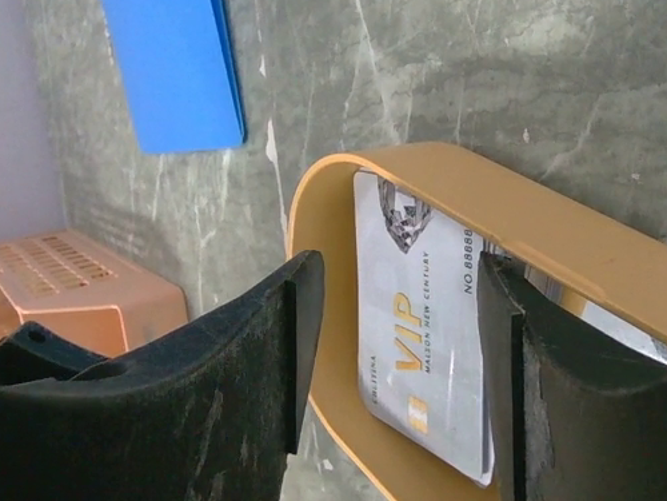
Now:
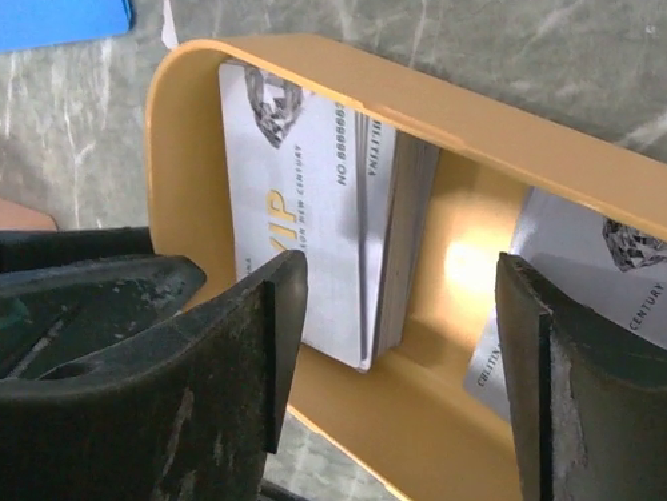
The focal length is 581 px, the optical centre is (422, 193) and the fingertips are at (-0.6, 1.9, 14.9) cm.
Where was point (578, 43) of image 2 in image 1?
[578, 183]
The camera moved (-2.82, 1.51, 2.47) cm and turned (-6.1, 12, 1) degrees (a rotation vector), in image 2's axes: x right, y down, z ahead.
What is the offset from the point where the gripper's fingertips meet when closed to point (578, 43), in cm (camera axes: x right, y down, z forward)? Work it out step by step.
Match in image 1: (578, 183)
Lens distortion: small
Without the rotation = (578, 183) rotated by (6.1, -12, -1) degrees = (453, 120)
Parallax in x = 453 - 578 = -125 px
Pixels from centre = 453 - 422 = 31 px
Depth = (focal length * move right - pixels from centre * move ahead) / parallax = (581 * (-2.82) - 31 * 2.47) / (-125) = (-1638.42 - 76.57) / (-125) = -1714.99 / (-125) = 13.7 cm
Right of the camera = (x - centre x) * depth / focal length = (578 - 422) * 13.7 / 581 = 3.7 cm
Down from the camera = (y - centre y) * depth / focal length = (43 - 193) * 13.7 / 581 = -3.5 cm
From the fingertips = (right, down, depth) - fingertips = (3.7, -3.5, 13.7) - (-0.6, 1.9, 14.9) = (4.3, -5.4, -1.2) cm
Between the fingers? no
